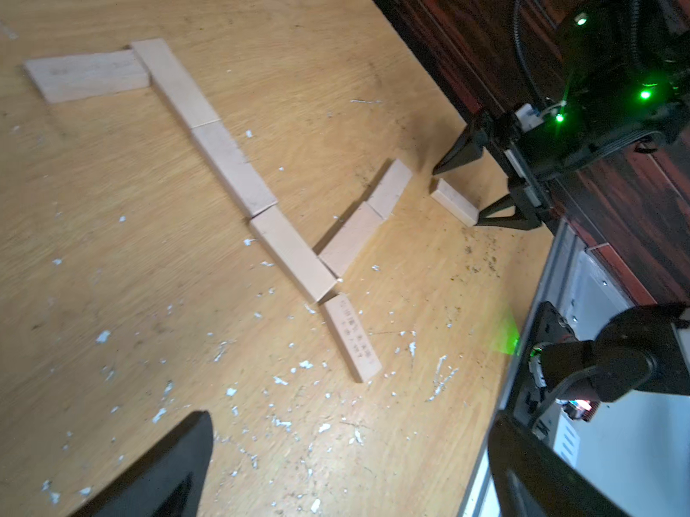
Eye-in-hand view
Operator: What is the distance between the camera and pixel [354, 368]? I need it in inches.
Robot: It's roughly 10.2 inches from the lens.
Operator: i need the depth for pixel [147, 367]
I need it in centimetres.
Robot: The camera is 19.8 centimetres from pixel [147, 367].
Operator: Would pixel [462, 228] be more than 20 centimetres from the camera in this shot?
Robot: Yes.
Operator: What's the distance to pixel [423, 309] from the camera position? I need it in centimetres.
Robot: Around 33.0 centimetres.
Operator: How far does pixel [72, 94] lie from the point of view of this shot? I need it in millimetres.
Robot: The camera is 228 millimetres from pixel [72, 94].
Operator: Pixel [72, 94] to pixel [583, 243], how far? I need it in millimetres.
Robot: Approximately 746 millimetres.
